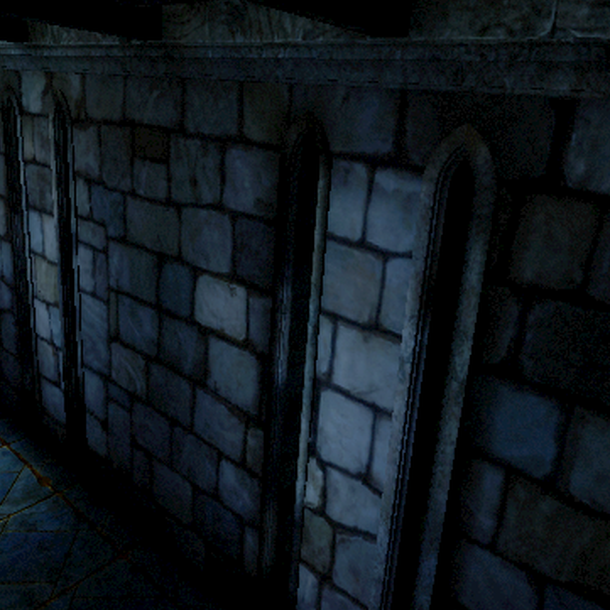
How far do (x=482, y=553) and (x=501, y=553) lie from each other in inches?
4.0

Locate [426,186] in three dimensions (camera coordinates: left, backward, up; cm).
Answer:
(-60, -258, 59)

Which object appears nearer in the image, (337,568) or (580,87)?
(580,87)

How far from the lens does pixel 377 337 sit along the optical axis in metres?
3.00

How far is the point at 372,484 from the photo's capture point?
327cm

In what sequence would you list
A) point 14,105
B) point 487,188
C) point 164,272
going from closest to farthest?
point 487,188
point 164,272
point 14,105

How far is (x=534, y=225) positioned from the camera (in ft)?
7.52

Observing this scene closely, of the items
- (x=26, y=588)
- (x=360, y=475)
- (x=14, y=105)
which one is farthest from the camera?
(x=14, y=105)

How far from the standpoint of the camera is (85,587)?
4.58m

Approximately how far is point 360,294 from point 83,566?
11.5 ft

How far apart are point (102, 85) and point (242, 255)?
195cm

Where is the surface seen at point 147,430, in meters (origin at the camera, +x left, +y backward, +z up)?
(1.34, -4.87, -1.06)

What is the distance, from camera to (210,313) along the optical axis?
396 centimetres

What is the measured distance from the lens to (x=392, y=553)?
3312mm

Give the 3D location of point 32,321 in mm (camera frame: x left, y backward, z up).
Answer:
(2849, -5958, -153)

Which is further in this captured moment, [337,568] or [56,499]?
[56,499]

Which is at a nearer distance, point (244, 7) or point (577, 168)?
point (577, 168)

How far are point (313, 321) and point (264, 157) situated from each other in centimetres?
105

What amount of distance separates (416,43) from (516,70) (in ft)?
1.51

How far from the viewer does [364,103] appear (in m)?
2.73

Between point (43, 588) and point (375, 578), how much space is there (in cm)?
277

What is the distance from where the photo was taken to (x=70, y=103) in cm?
462

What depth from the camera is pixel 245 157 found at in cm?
338
